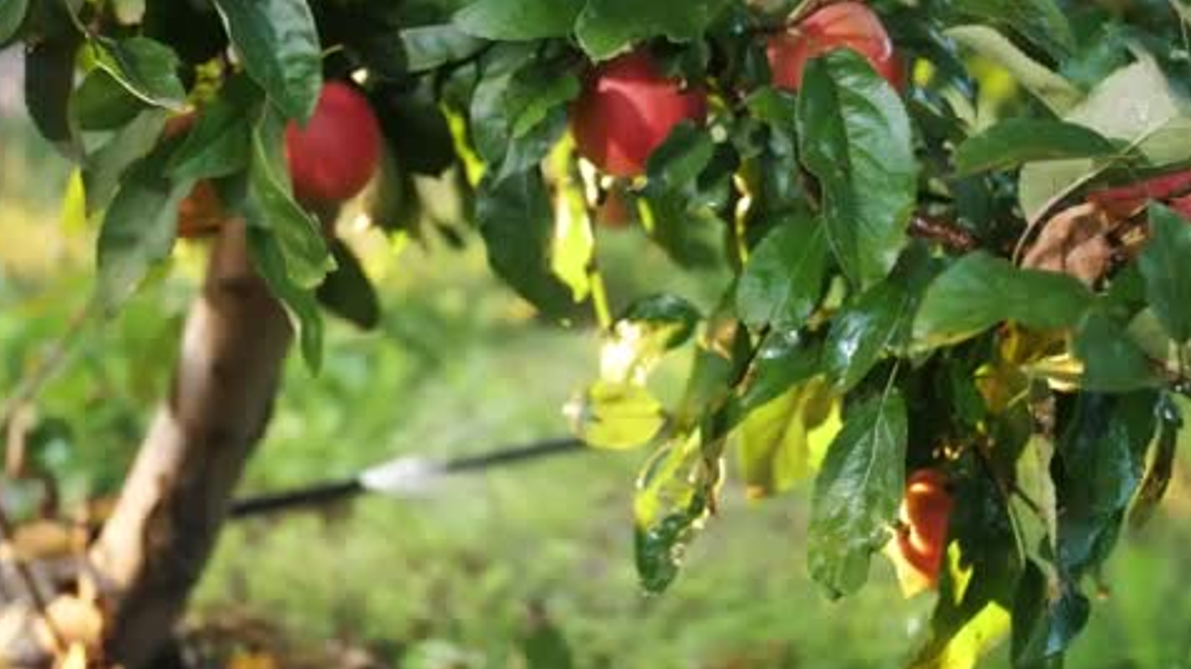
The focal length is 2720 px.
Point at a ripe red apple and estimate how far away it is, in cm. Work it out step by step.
Position in the image: (836, 36)
Endpoints: (768, 48), (888, 38)
Apparent size = sqrt((888 - 768)^2 + (48 - 38)^2) = 120 px
True size: about 5.7 cm
Depth = focal length * true size / apparent size = 2720 * 5.7 / 120 = 129.2 cm
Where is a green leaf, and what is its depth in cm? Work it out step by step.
Position in the image: (858, 161)
Endpoints: (838, 51), (881, 279)
Apparent size = sqrt((881 - 838)^2 + (279 - 51)^2) = 232 px
True size: about 10.1 cm
Depth = focal length * true size / apparent size = 2720 * 10.1 / 232 = 118.4 cm
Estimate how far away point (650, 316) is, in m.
1.40
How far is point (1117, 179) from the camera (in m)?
1.22
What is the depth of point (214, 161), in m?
1.29
